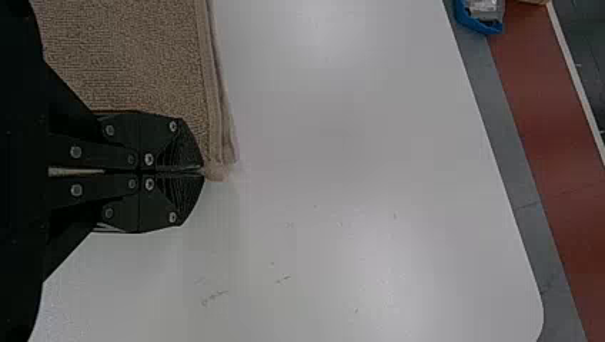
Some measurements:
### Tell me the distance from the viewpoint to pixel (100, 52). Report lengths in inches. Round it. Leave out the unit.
8

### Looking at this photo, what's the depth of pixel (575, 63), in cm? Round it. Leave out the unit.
232

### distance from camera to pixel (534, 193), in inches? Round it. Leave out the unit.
70

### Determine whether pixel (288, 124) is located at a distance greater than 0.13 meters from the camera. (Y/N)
Y.

